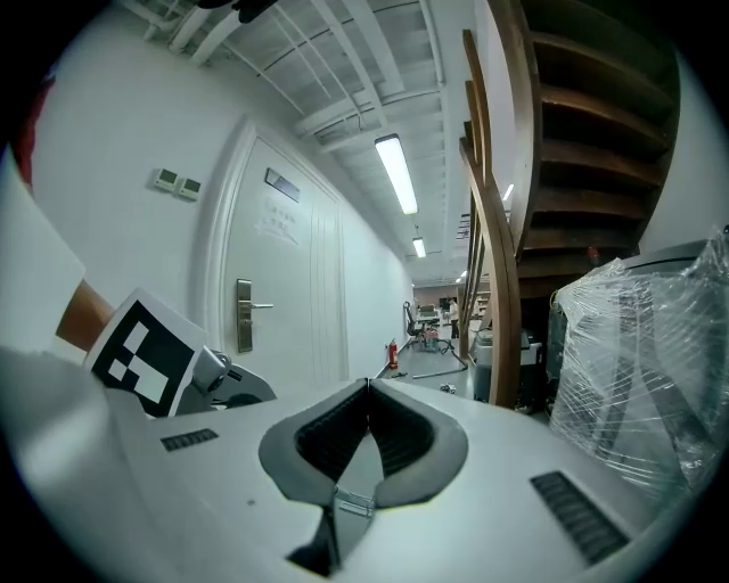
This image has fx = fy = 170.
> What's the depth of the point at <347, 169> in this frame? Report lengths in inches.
Estimated at 68.9 in.
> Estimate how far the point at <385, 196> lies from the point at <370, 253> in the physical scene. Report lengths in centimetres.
Close to 91.0 cm.
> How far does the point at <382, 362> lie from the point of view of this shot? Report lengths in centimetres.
It's 237.2 cm away.
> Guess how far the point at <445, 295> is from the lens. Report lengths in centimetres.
It's 424.9 cm away.
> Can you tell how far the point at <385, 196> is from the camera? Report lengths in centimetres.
That's 230.3 cm.
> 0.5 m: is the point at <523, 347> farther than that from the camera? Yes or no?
yes
